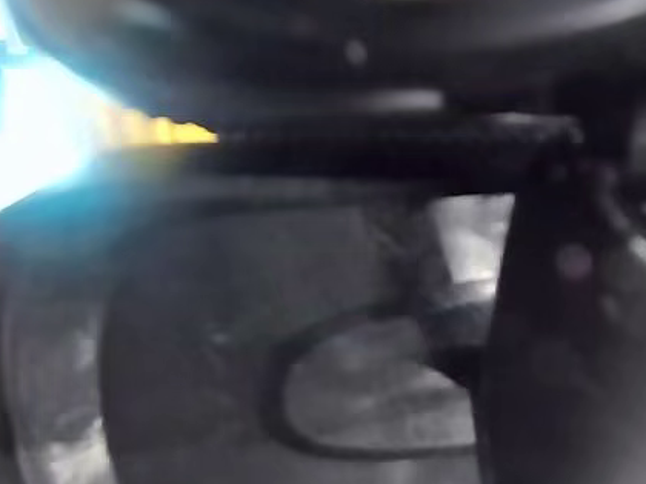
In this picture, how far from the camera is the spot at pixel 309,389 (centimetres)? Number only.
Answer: 8.9
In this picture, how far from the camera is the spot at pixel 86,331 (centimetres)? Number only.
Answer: 7.9
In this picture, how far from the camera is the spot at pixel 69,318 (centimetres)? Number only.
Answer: 7.6
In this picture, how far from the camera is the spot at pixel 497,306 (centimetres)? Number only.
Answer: 6.7
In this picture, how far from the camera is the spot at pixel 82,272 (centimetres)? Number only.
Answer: 7.5
